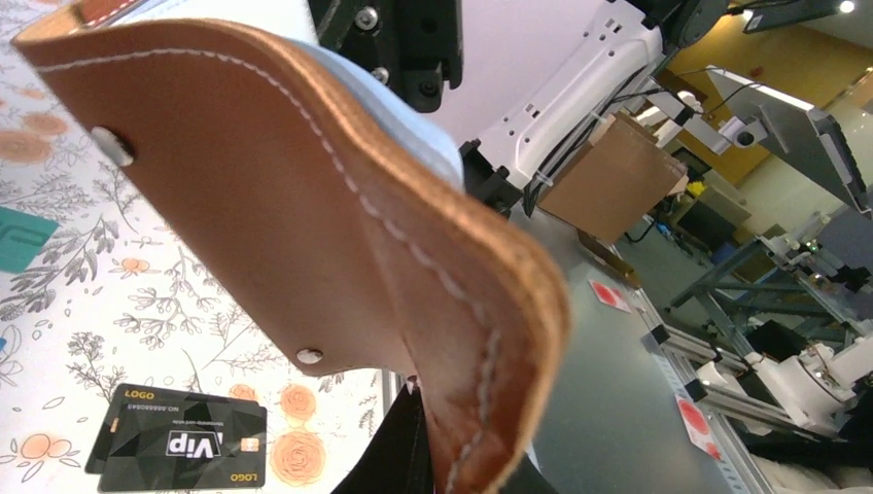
**Question:** If you covered the right half of this photo with your hand, would most of the black card at (189, 445) still be visible?
**Answer:** Yes.

**Question:** From the wrist camera's view, on which side of the gripper, left or right, could another object sit while sharing the black card at (189, 445)'s side?
**Answer:** Left.

**Question:** If one arm comes in from the left edge of the photo and another from the right, which arm is nearer to the floral table cover at (119, 314), left or right?
**Answer:** Left.

